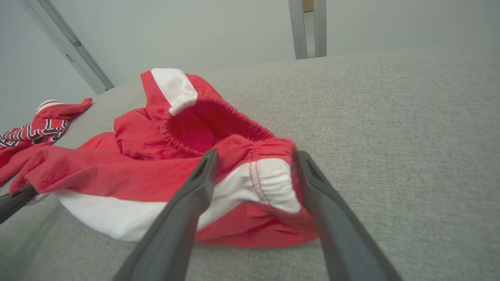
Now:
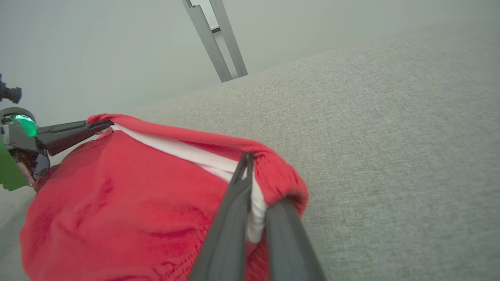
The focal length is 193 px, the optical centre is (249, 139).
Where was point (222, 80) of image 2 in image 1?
[296, 56]
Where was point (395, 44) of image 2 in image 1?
out of view
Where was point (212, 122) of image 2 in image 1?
[323, 93]
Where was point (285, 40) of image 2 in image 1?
[381, 27]
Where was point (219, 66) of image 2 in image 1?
[298, 43]
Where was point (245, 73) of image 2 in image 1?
[324, 54]
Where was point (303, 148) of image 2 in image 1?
[447, 138]
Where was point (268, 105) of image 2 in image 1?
[391, 87]
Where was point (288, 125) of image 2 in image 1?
[422, 111]
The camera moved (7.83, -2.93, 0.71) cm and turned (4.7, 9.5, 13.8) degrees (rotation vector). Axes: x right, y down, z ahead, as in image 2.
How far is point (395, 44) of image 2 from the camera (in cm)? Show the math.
Same point in image 1: out of view, so can't triangulate
Estimated depth ≈ 24.5 cm
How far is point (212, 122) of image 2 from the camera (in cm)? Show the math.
Same point in image 1: (323, 93)
Lens distortion: small
Corrected for the turn = (323, 93) rotated by (-4.7, -9.5, -13.8) degrees = (277, 99)
Parallax in x = 277 - 212 = 65 px
Pixels from centre = 277 - 249 = 28 px
Depth = (focal length * move right - pixels from centre * move ahead) / parallax = (193 * 7.83 - 28 * 0.71) / 65 = (1511.19 - 19.88) / 65 = 1491.31 / 65 = 22.9 cm
